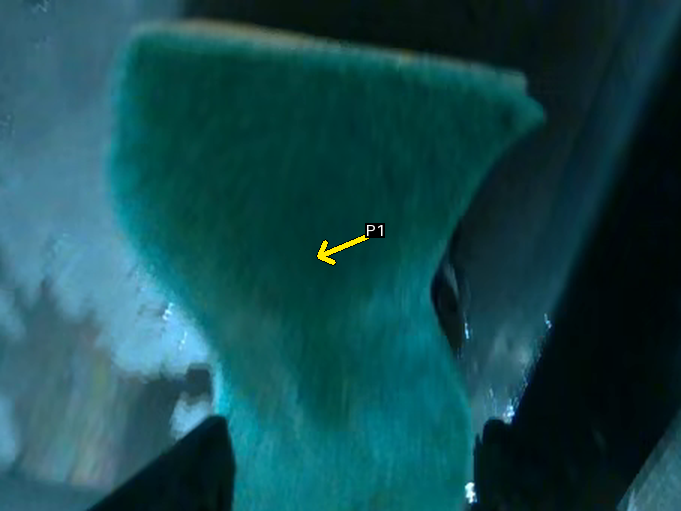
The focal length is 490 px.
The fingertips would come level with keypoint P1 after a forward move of 1.0 cm.
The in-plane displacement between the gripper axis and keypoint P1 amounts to 0.5 cm left and 3.5 cm up.
